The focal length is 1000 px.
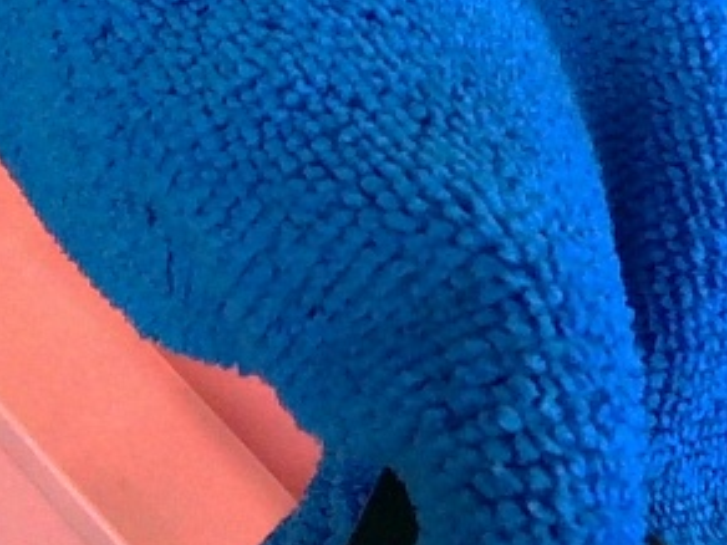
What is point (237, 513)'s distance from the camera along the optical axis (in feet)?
1.806

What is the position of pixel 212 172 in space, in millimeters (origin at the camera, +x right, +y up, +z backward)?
(-12, 8, -80)

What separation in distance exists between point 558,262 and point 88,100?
0.043 meters

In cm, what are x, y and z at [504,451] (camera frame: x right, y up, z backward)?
(1.0, -1.2, -6.9)

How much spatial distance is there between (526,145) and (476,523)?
1.19 inches

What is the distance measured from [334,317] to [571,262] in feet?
0.060

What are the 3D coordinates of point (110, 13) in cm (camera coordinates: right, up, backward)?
(-2.2, 2.3, -8.6)

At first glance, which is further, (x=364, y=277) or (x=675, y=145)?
(x=675, y=145)

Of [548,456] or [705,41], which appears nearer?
[548,456]

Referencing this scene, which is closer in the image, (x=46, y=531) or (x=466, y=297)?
(x=466, y=297)

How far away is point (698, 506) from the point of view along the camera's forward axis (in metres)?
0.104

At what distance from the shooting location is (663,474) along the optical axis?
0.103m

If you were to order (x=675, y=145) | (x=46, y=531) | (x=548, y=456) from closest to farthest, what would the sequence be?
(x=548, y=456), (x=675, y=145), (x=46, y=531)

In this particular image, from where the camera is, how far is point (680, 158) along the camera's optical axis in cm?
10.3

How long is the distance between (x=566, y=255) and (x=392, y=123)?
0.017 meters

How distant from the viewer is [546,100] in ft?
0.289

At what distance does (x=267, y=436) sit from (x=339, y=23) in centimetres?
52.1

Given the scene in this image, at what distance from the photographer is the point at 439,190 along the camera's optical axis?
75mm

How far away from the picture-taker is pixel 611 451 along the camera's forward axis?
0.234 feet

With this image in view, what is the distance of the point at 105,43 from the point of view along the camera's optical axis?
0.086 metres

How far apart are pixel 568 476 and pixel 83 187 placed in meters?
0.048

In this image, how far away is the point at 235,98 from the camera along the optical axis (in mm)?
81

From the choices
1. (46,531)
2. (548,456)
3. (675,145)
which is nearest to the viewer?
(548,456)
